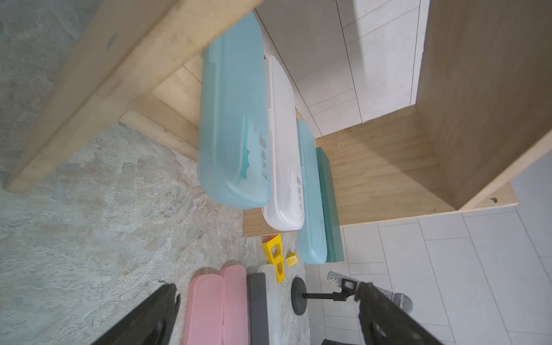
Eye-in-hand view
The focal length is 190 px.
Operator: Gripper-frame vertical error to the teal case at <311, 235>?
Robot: down 82 mm
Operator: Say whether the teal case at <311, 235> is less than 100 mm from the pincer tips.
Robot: nope
